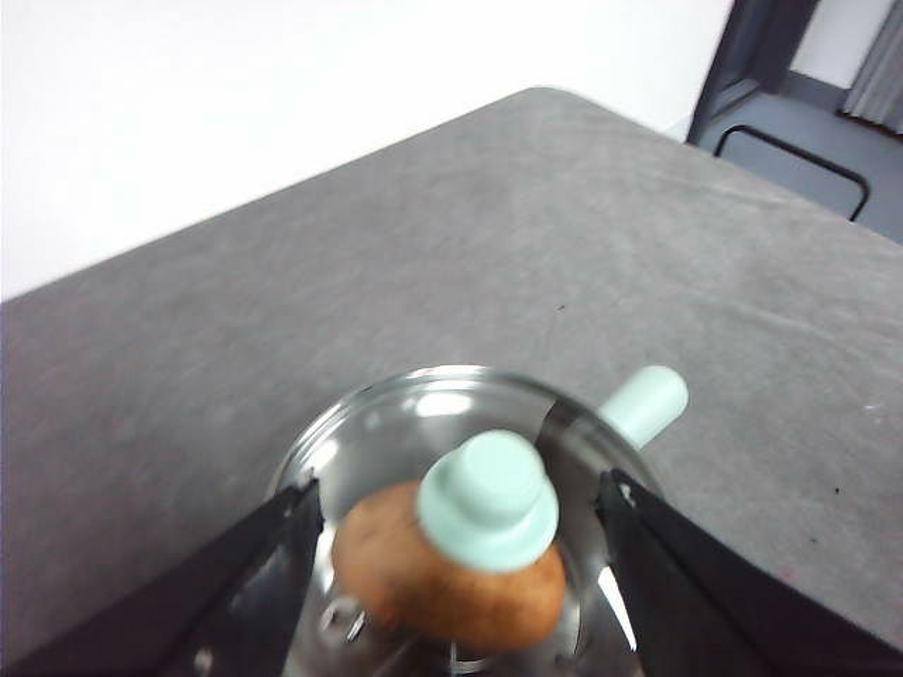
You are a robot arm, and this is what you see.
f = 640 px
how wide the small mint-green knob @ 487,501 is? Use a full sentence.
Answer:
The real-world width of the small mint-green knob @ 487,501 is close to 4.5 centimeters.
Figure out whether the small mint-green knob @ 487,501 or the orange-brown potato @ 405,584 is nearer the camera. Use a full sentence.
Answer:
Looking at the orange-brown potato @ 405,584 and the small mint-green knob @ 487,501, what sits nearer the lens is the small mint-green knob.
